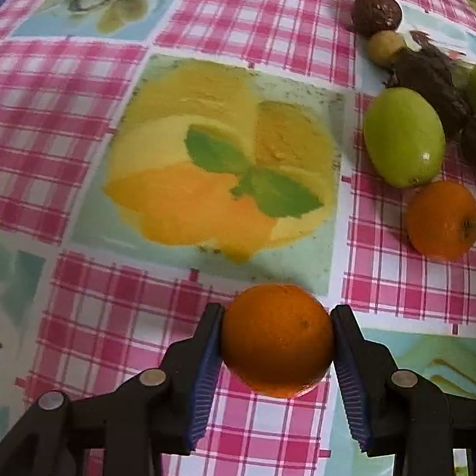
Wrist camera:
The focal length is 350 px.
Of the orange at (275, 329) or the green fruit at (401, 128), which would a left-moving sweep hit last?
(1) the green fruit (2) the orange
2
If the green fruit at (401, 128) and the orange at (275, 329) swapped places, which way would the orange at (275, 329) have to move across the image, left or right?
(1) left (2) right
2
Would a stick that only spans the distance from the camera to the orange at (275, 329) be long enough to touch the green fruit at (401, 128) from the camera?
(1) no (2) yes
1
